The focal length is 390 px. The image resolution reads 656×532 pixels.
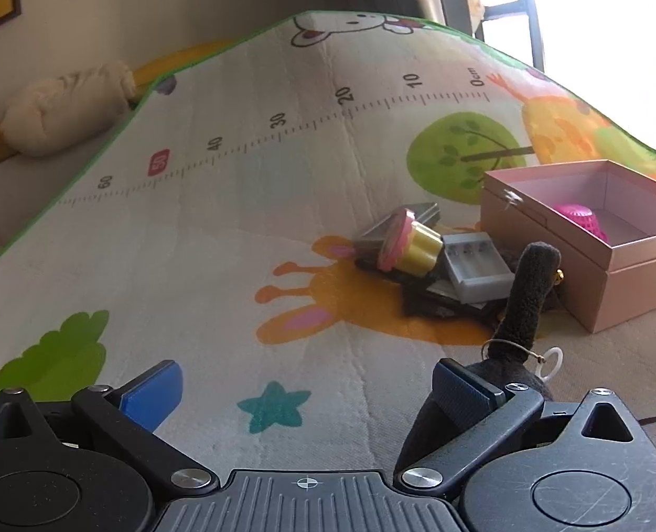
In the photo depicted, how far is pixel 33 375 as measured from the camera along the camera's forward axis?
0.279m

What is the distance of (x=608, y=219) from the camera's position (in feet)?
1.278

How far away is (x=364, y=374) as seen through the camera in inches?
9.85

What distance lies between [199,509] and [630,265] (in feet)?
0.946

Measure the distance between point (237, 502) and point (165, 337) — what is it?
0.293m

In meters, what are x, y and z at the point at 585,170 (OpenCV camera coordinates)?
(0.311, -0.115, 0.388)

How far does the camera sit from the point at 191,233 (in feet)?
1.557

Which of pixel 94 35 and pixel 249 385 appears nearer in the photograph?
pixel 249 385

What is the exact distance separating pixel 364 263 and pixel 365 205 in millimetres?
114

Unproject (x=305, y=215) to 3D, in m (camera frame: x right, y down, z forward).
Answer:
(-0.026, -0.060, 0.465)

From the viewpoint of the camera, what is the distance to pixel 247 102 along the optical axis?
57.0 centimetres

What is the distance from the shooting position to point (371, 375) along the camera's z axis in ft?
0.815

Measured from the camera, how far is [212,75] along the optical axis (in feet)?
2.075

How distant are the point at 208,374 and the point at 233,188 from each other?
0.290 metres

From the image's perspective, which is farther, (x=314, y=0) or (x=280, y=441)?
(x=314, y=0)

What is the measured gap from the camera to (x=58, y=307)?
1.243 ft

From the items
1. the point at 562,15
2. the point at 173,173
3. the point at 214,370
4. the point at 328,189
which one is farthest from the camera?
the point at 562,15

